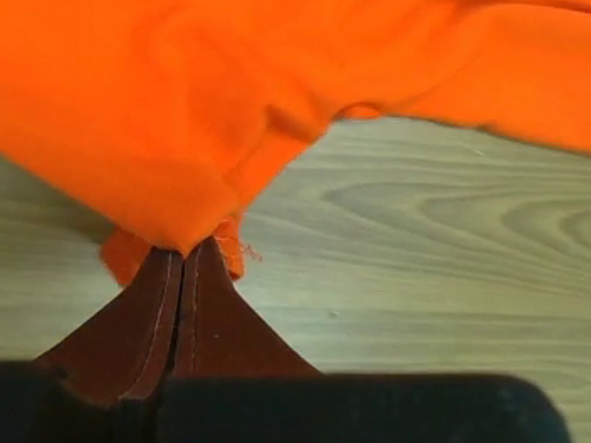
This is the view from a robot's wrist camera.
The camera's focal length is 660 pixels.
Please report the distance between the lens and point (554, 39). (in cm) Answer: 29.1 centimetres.
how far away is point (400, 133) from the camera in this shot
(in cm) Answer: 27.6 centimetres.
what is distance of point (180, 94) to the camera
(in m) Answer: 0.223 metres.
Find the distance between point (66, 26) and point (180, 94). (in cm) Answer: 4.4 centimetres.
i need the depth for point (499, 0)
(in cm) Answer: 27.9 centimetres.
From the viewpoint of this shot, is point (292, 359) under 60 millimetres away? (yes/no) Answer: No.
